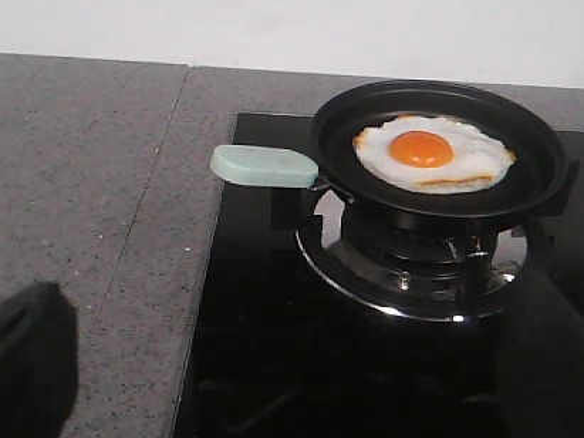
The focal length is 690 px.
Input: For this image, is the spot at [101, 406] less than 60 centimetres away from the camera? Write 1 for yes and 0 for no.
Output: 1
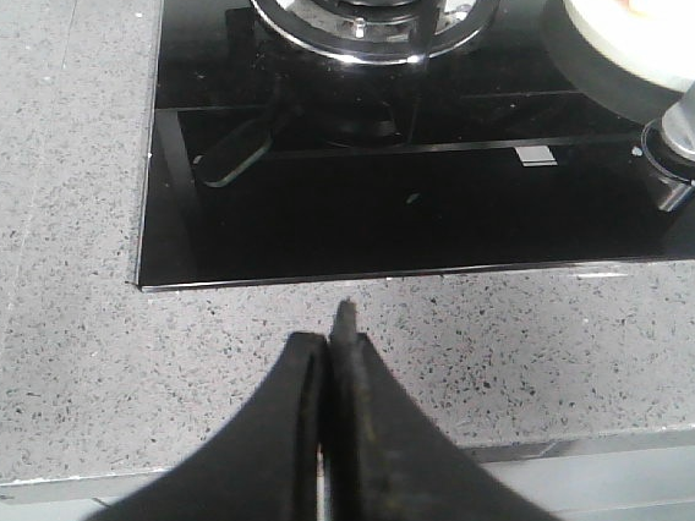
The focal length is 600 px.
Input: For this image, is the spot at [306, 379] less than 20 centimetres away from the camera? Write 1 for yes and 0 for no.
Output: 1
